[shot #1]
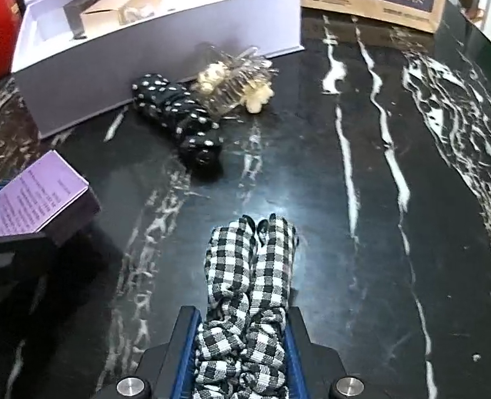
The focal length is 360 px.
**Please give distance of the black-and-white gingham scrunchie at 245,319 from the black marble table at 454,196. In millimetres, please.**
Approx. 146 mm

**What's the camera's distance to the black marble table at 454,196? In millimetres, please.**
Approx. 179 mm

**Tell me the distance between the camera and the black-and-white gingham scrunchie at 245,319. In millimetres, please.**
Approx. 100 mm

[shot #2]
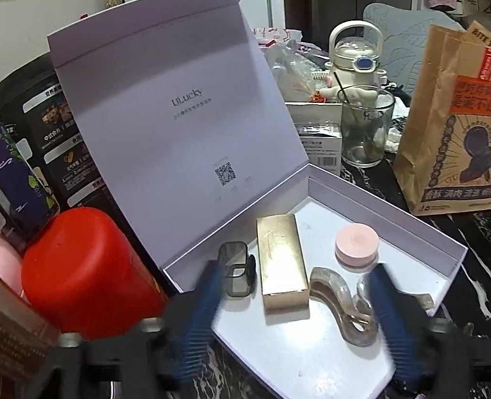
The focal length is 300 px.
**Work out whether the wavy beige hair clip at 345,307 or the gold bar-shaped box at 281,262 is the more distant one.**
The gold bar-shaped box

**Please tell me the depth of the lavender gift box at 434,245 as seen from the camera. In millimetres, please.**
Approx. 268 mm

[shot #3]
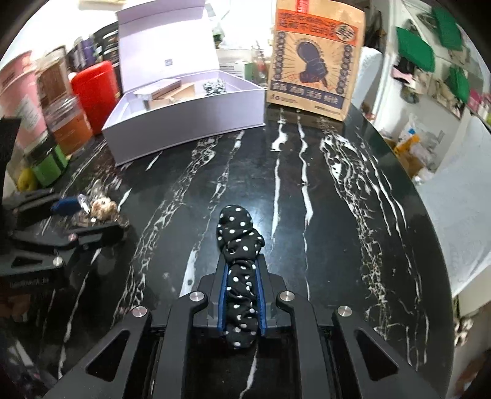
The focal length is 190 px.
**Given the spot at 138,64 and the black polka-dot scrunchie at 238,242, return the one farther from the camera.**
The spot at 138,64

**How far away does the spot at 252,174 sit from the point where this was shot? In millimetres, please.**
Approx. 192 mm

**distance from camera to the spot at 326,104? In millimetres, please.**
Approx. 277 mm

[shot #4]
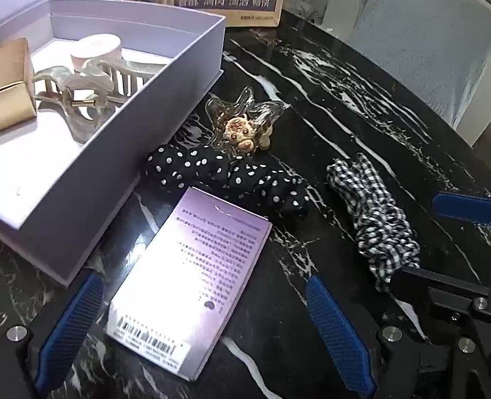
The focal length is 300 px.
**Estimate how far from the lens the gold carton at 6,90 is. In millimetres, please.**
Approx. 148 mm

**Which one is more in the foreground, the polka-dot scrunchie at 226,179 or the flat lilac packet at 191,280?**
The flat lilac packet

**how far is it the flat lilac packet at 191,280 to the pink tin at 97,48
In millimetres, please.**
Approx. 221 mm

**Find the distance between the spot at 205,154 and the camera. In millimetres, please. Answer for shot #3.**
Approx. 217 mm

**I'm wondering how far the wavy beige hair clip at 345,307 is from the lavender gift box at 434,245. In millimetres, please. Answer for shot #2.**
Approx. 124 mm

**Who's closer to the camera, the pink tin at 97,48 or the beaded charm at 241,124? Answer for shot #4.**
The beaded charm

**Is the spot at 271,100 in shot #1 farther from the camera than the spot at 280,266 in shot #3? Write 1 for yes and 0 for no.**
1

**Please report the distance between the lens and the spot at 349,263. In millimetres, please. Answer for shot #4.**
Approx. 170 mm

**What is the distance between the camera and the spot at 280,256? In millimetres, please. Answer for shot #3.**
Approx. 134 mm

